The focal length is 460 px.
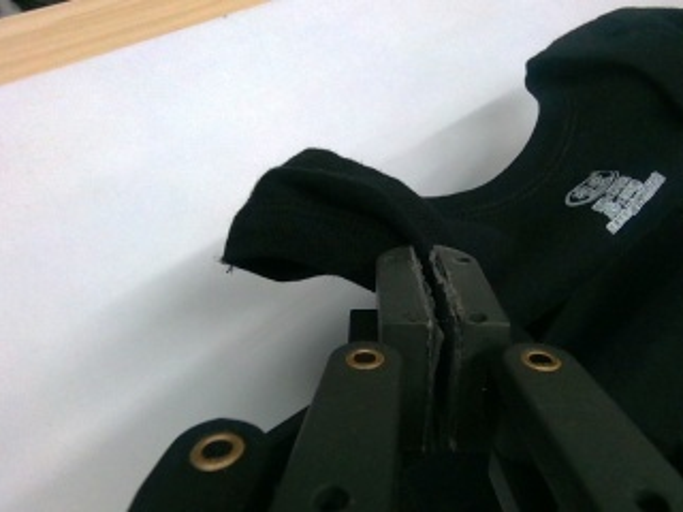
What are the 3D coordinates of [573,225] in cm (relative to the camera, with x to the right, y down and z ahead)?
(7.1, -0.9, 13.6)

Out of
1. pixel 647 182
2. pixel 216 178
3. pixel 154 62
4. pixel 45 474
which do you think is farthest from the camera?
pixel 154 62

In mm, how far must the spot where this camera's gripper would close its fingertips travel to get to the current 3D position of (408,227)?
15

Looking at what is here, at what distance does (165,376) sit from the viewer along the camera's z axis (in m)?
0.18

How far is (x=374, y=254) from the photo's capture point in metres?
0.12

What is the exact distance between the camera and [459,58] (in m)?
0.31

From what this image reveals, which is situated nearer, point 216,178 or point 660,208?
point 660,208

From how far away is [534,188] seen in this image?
6.16 inches

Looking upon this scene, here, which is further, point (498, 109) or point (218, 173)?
point (498, 109)

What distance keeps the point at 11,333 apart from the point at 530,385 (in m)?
0.20

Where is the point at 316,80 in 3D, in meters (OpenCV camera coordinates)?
(-0.014, -0.108, 0.287)

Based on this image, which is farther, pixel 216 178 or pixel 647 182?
pixel 216 178

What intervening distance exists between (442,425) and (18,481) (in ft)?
0.51

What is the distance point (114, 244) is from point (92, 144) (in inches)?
2.55

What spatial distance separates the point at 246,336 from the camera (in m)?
0.20

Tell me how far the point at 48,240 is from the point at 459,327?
20.2 centimetres

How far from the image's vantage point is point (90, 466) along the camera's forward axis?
16.7 cm

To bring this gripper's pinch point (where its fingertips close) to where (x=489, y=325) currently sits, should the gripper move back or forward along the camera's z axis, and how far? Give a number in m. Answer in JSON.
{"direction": "back", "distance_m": 0.035}

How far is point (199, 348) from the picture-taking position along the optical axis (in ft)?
0.63

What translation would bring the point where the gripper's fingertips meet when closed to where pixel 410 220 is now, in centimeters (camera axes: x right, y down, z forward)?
(-0.2, -1.7, 0.5)

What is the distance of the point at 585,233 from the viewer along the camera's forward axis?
13.1 centimetres

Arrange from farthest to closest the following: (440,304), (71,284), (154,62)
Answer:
1. (154,62)
2. (71,284)
3. (440,304)

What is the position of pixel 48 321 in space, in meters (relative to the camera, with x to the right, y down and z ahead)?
(-0.116, 0.026, 0.194)

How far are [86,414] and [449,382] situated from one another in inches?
5.94

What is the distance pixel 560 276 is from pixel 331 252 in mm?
64

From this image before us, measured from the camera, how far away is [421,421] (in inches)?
3.13

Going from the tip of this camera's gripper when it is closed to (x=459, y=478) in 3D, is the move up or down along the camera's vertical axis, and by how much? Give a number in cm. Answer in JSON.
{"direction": "down", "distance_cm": 7.3}
